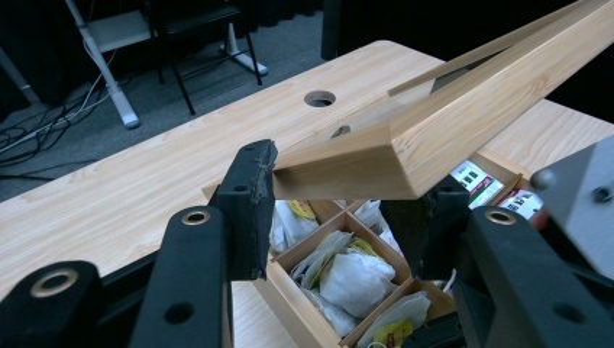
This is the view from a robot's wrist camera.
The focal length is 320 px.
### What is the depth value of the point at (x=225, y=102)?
Estimated at 173.6 cm.

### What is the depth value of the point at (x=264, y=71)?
Estimated at 193.1 cm.

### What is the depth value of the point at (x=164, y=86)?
Estimated at 188.2 cm.

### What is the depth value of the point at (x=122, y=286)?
Estimated at 6.7 cm.

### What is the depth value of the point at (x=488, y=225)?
Estimated at 7.1 cm.

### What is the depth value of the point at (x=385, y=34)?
Estimated at 117.2 cm.

